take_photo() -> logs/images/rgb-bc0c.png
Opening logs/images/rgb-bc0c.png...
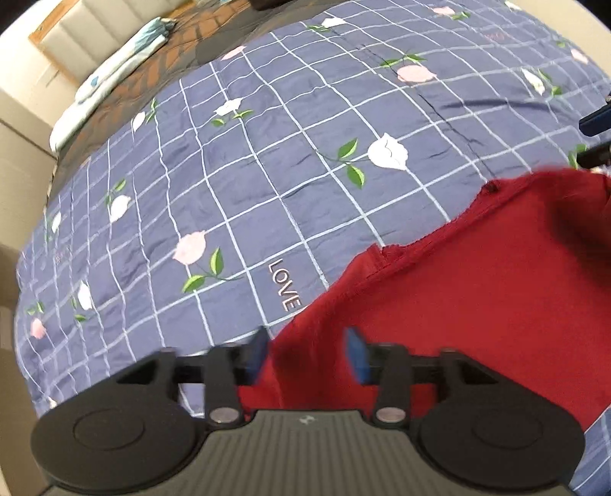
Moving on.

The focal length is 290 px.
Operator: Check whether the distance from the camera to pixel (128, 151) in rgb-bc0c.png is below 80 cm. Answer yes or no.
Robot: yes
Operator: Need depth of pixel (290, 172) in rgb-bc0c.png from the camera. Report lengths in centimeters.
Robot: 32
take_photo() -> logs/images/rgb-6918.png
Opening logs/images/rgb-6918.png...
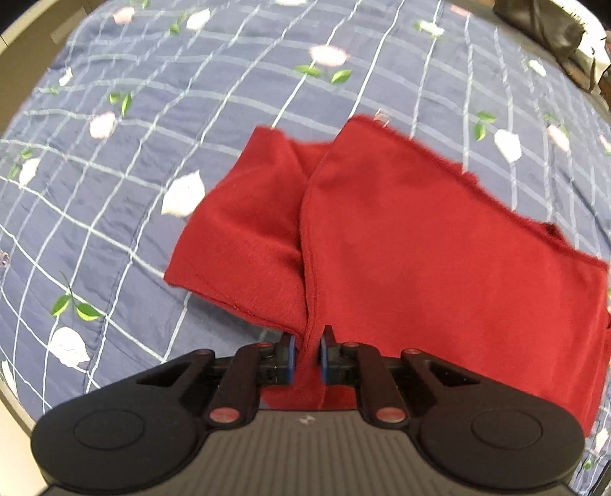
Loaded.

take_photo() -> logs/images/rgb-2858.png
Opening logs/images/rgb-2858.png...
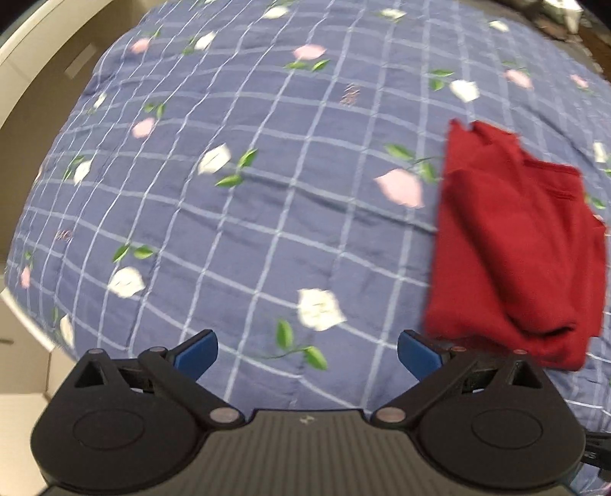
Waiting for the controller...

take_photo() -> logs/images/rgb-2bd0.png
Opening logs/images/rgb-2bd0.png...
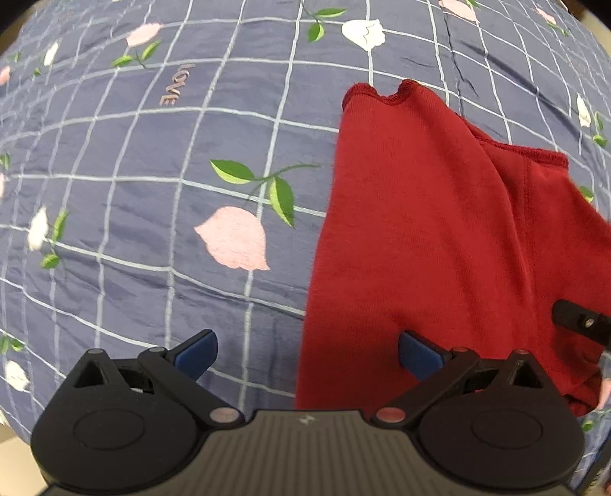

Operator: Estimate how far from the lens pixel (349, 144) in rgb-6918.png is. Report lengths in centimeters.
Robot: 21
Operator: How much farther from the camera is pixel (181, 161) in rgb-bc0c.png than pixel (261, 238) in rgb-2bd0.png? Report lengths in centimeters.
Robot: 18
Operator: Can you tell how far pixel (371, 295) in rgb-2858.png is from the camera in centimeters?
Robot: 28
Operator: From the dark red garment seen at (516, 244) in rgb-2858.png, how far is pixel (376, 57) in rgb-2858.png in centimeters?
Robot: 36
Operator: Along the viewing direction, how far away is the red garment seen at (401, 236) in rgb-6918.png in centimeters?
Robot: 22
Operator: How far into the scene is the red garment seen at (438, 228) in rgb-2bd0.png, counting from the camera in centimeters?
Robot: 17
